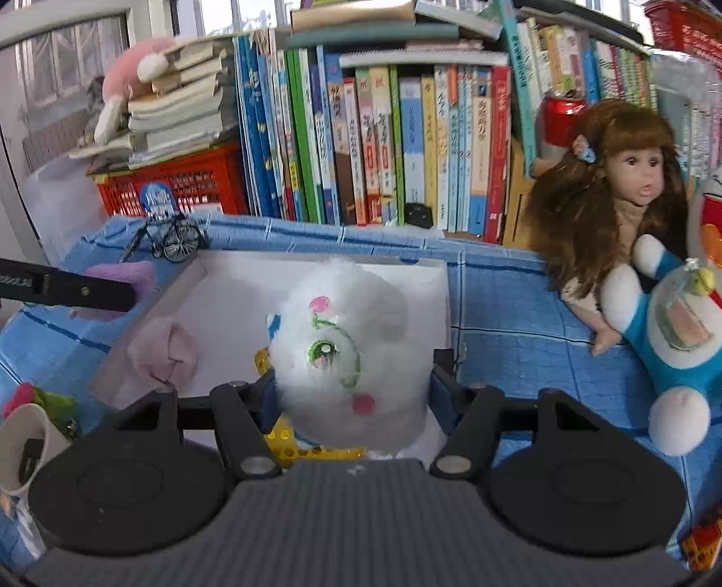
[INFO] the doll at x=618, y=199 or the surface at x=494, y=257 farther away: surface at x=494, y=257
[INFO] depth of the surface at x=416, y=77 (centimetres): 36.0
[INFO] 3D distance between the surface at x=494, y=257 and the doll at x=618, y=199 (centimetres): 17.4
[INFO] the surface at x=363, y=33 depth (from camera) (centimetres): 32.3
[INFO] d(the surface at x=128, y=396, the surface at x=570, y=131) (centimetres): 52.1
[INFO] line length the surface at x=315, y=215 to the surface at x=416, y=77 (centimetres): 24.8
